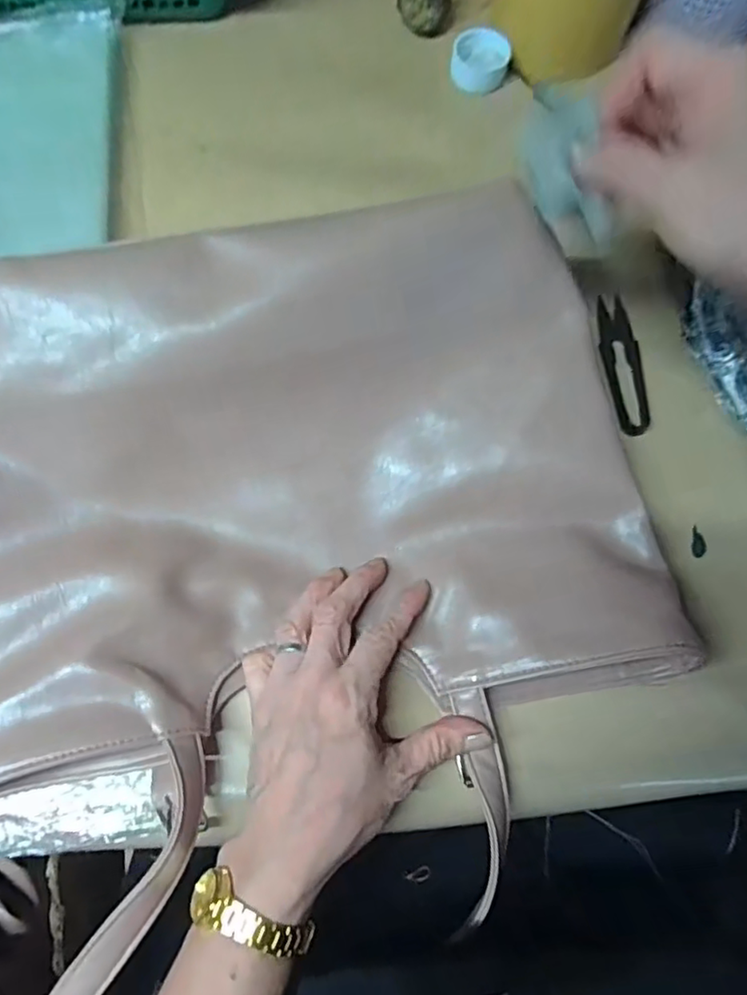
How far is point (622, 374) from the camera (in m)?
0.386
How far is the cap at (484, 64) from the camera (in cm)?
44.4
